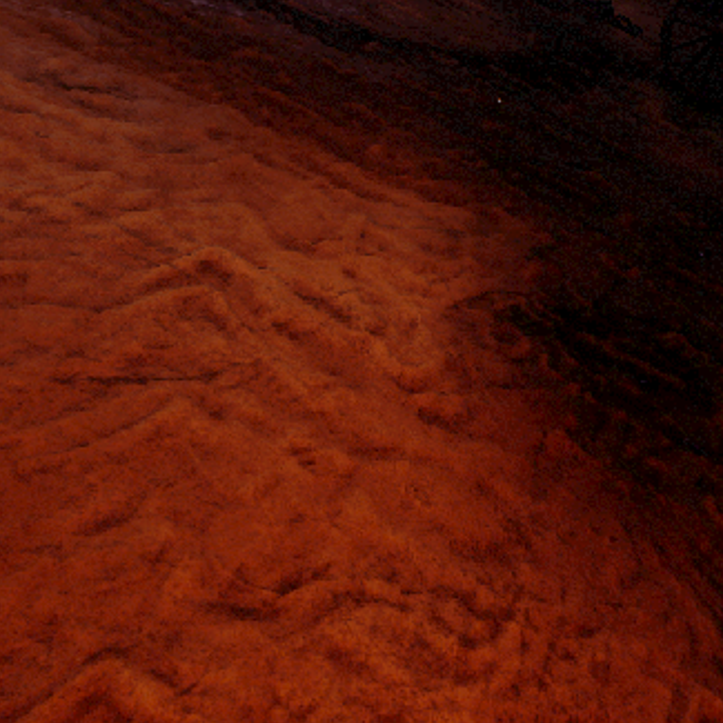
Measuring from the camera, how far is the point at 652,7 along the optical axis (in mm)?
8061

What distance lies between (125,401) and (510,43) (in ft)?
15.1

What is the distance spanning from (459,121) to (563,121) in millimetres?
899

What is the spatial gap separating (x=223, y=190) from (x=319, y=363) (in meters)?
0.96

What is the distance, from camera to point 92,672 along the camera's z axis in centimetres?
151

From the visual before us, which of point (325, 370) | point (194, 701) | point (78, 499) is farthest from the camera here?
point (325, 370)

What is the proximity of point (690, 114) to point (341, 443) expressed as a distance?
16.0 feet

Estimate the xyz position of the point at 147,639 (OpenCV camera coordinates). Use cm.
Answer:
(-43, 57, 159)

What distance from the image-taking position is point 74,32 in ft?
11.2

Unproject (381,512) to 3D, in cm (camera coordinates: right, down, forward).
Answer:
(7, 40, 194)

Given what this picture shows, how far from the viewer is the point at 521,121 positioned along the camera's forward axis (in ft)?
13.8

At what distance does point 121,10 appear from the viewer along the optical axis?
375 cm

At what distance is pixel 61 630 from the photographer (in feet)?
5.15

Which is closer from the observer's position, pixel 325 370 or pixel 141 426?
pixel 141 426

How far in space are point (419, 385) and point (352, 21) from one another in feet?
10.8

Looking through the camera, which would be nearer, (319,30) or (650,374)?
(650,374)

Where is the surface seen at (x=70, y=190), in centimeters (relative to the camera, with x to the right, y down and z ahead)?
(-98, -60, 257)

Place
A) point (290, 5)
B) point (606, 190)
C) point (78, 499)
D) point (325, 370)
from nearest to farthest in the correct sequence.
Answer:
point (78, 499) < point (325, 370) < point (606, 190) < point (290, 5)

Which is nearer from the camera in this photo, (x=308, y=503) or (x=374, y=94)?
(x=308, y=503)

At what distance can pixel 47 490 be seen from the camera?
5.85ft

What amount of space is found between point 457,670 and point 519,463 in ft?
2.28

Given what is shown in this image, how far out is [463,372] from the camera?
2.44 metres

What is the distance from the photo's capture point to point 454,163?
356 centimetres
